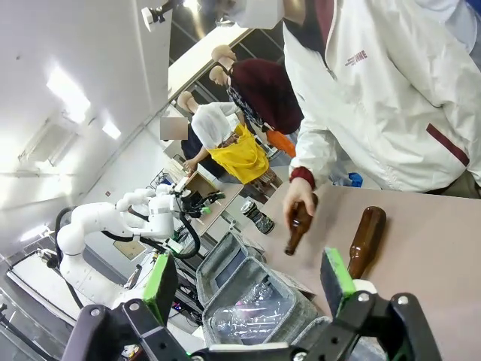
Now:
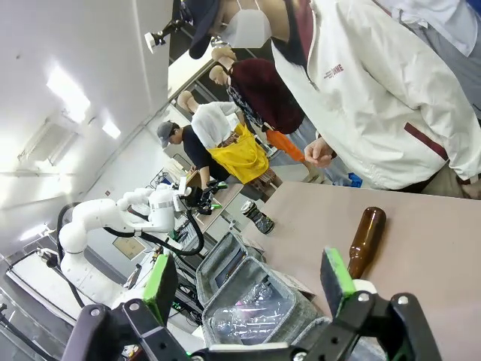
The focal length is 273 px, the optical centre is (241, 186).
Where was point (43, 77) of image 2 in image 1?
[44, 78]
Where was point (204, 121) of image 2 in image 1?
[204, 121]
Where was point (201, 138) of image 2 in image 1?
[201, 138]
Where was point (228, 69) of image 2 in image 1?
[228, 69]
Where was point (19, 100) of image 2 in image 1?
[20, 100]
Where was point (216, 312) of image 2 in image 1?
[216, 312]
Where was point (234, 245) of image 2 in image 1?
[235, 245]
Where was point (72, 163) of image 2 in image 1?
[72, 164]
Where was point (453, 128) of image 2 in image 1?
moved
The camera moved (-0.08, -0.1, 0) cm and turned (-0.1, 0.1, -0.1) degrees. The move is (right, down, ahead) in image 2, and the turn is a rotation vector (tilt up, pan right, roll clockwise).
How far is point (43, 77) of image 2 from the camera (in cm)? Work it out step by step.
Match in image 1: (44, 78)
Lens distortion: too large to triangulate
Estimated depth ≈ 170.4 cm
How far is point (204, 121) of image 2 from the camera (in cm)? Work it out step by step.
Match in image 1: (204, 121)
Lens distortion: small
Corrected for the turn = (204, 121) rotated by (0.1, -0.1, 0.1) degrees = (204, 120)
Shift in y = 120 - 121 = -1 px, too small to triangulate
Estimated depth ≈ 234.1 cm
